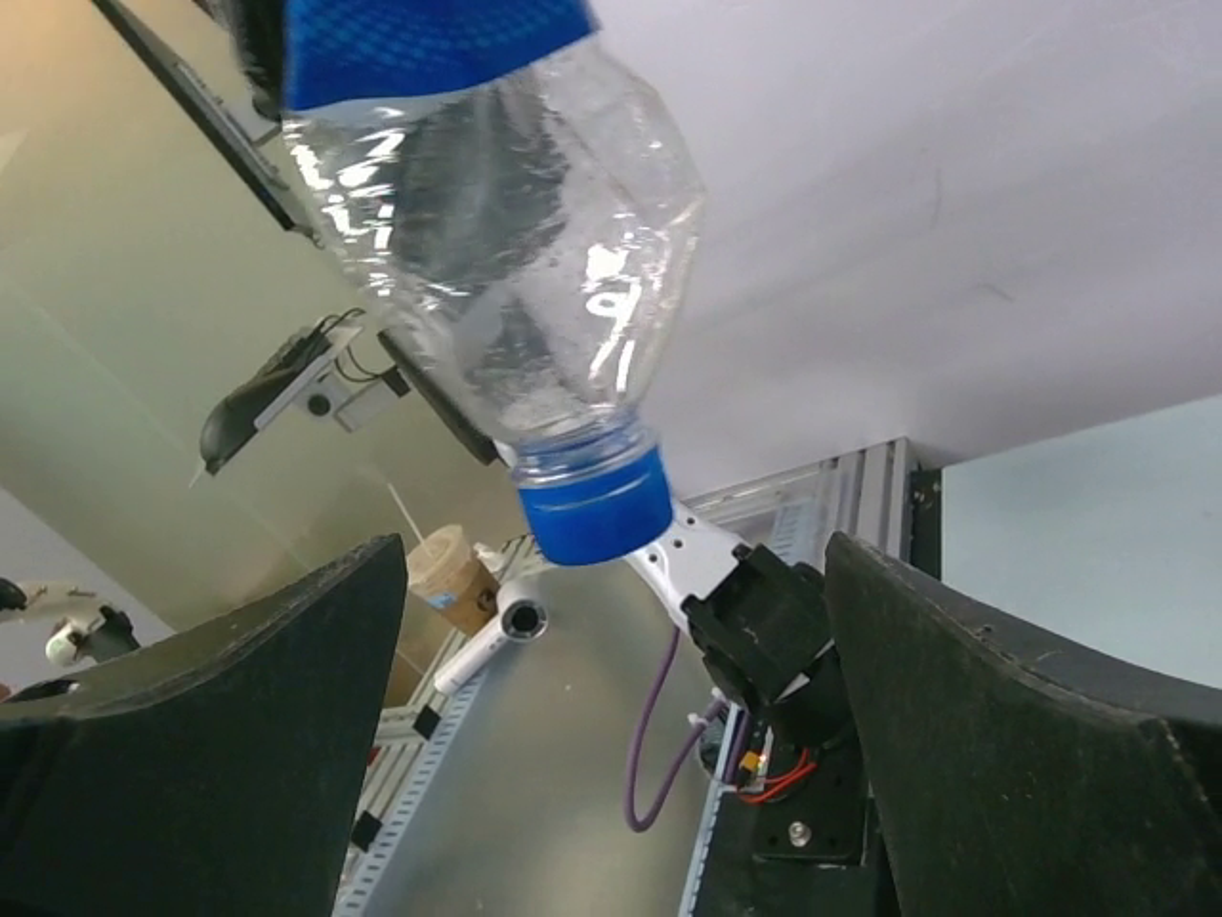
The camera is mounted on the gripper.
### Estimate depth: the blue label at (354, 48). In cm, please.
10.8

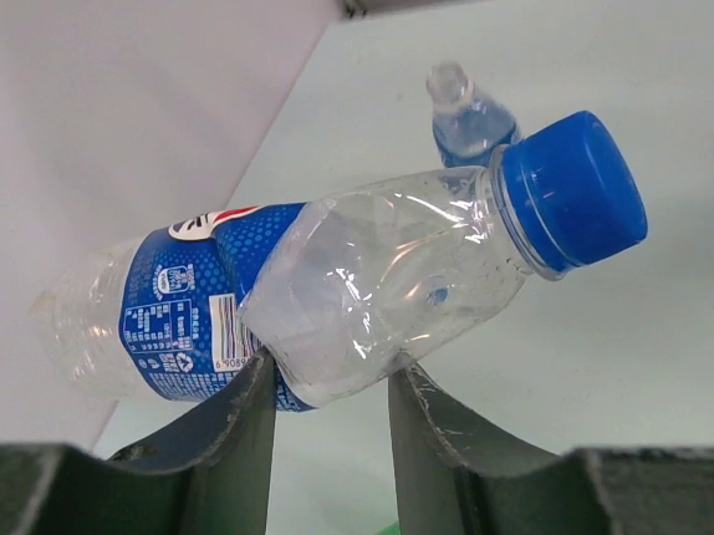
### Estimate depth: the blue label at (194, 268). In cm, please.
16.1

